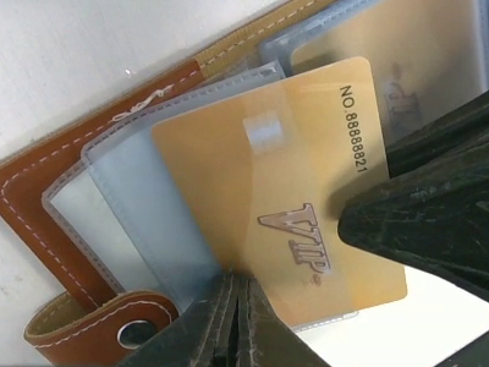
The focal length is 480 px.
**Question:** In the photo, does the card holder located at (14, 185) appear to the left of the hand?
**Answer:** yep

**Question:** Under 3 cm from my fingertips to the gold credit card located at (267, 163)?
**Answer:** nope

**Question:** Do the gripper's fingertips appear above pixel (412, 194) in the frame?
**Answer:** nope

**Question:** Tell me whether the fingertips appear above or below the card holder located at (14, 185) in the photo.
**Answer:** below

